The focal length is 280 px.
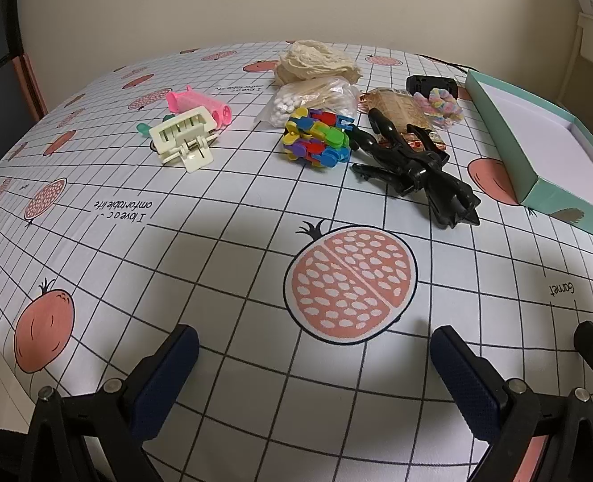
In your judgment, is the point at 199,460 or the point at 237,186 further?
the point at 237,186

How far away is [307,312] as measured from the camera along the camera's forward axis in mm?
121

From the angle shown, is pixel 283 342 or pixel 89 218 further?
pixel 89 218

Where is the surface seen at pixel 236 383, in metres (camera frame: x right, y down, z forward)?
(-0.026, 0.059, 0.102)

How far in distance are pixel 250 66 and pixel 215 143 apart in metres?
0.24

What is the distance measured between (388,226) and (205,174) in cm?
13.1

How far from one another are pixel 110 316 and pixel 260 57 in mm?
459

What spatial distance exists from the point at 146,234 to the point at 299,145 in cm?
11.2

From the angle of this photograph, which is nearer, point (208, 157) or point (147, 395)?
point (147, 395)

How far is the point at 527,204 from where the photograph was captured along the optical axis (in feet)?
0.50

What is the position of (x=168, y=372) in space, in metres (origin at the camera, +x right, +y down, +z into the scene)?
(-0.045, 0.045, 0.080)

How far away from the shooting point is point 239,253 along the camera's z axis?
0.14 meters

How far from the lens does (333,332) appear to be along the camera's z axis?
0.375 ft

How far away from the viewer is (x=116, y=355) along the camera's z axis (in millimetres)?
109

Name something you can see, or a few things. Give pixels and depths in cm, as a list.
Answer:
- gold snack pack [397, 108]: 19.7 cm
- pastel scrunchie [441, 105]: 20.7 cm
- pink roller [201, 100]: 22.9 cm
- cream hair clip [183, 139]: 18.2 cm
- colourful block toy [317, 139]: 16.0 cm

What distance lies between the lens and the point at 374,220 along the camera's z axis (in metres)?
0.15

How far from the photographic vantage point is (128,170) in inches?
8.11

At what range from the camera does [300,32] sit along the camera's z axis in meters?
0.51
